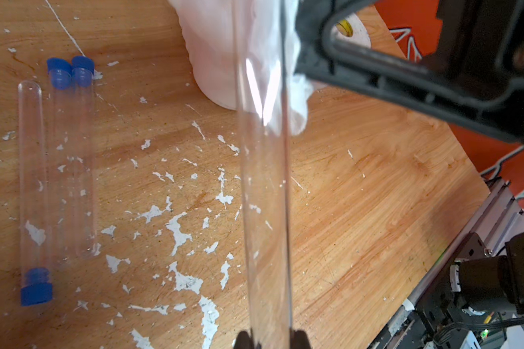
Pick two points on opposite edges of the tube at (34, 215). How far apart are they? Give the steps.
True size ≈ 16.1 cm
Endpoints: (33, 81), (36, 303)
Size in the image = √((36 - 33)² + (303 - 81)²) = 222 px
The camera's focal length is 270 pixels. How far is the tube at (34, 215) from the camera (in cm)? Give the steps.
Depth = focal length × true size / size in the image = 270 × 16.1 / 222 = 19.6 cm
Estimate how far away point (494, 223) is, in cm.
48.8
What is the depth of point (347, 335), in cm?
27.6
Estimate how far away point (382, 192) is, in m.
0.376
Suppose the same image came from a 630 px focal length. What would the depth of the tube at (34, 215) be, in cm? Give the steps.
Depth = focal length × true size / size in the image = 630 × 16.1 / 222 = 45.7 cm
